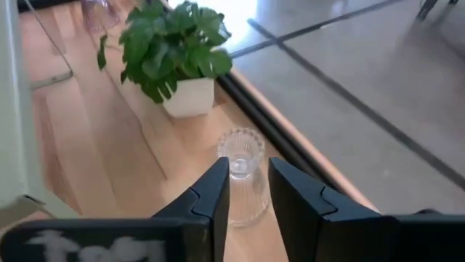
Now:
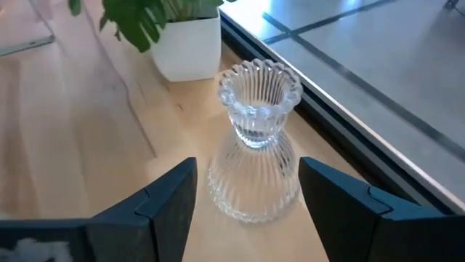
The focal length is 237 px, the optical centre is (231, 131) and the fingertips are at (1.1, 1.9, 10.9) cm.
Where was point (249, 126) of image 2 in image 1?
[236, 171]
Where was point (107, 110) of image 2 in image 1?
[126, 140]
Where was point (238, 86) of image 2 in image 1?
[229, 145]
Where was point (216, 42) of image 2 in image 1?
[210, 92]
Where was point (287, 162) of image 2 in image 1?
[258, 185]
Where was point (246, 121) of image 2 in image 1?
[234, 168]
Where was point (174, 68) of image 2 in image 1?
[178, 109]
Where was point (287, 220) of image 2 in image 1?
[260, 225]
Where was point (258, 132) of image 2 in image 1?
[241, 173]
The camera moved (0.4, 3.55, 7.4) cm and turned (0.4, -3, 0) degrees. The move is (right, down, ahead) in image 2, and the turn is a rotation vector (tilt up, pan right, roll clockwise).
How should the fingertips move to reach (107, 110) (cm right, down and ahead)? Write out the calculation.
Same point in image 1: (126, 140)
Lens distortion: small
Without the rotation = (126, 140) rotated by (-0.4, 3, 0) degrees = (140, 141)
Disparity in x = 140 − 107 = 33 px
Pixels from centre = 140 − 231 = -91 px
Depth = (focal length × move right − pixels from centre × move ahead) / disparity = (237 × 0.4 − (-91) × 7.4) / 33 = (94.8 − (-673.4)) / 33 = 768.2 / 33 = 23.3 cm
Right of the camera = (x − centre x) × depth / focal length = (107 − 231) × 23.3 / 237 = -12.2 cm
Down from the camera = (y − centre y) × depth / focal length = (110 − 131) × 23.3 / 237 = -2.1 cm
From the fingertips = (right, down, depth) − fingertips = (-12.2, -2.1, 23.3) − (1.1, 1.9, 10.9) = (-13.3, -4.0, 12.4) cm
Between the fingers? no
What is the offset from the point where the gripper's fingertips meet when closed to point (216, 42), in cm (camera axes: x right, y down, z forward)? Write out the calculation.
Same point in image 1: (210, 92)
Lens distortion: small
Without the rotation = (210, 92) rotated by (-0.4, 3, 0) degrees = (222, 94)
Disparity in y = 94 − 42 = 52 px
Pixels from centre = 94 − 131 = -37 px
Depth = (focal length × move down − pixels from centre × move ahead) / disparity = (237 × 3.55 − (-37) × 7.4) / 52 = (841.35 − (-273.8)) / 52 = 1115.15 / 52 = 21.4 cm
Right of the camera = (x − centre x) × depth / focal length = (216 − 231) × 21.4 / 237 = -1.4 cm
Down from the camera = (y − centre y) × depth / focal length = (42 − 131) × 21.4 / 237 = -8.0 cm
From the fingertips = (right, down, depth) − fingertips = (-1.4, -8.0, 21.4) − (1.1, 1.9, 10.9) = (-2.5, -9.9, 10.5) cm
Between the fingers? no
